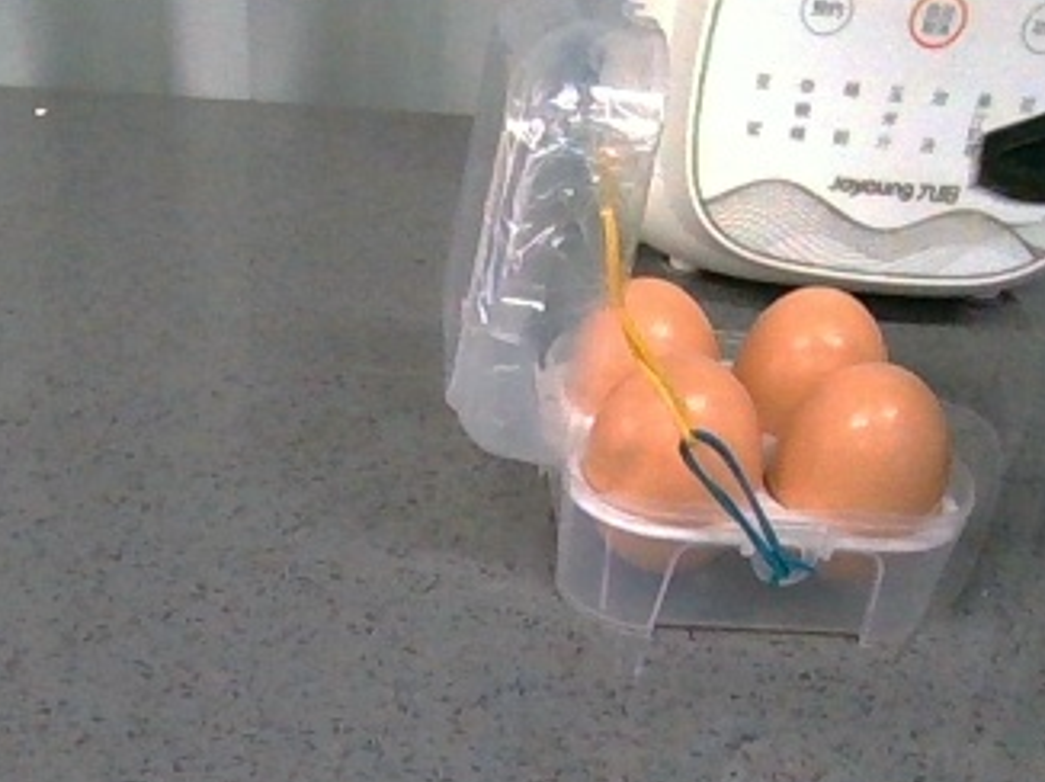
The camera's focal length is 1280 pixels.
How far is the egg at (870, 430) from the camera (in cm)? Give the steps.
True span ≈ 4.1 cm
Edges: (843, 525), (890, 365)
Apparent span = sqrt((890 - 843)^2 + (525 - 365)^2) = 167 px
Depth = focal length * true span / apparent span = 1280 * 4.1 / 167 = 31.4 cm
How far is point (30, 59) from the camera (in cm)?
73.7
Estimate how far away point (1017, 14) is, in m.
0.431
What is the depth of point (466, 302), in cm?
28.8
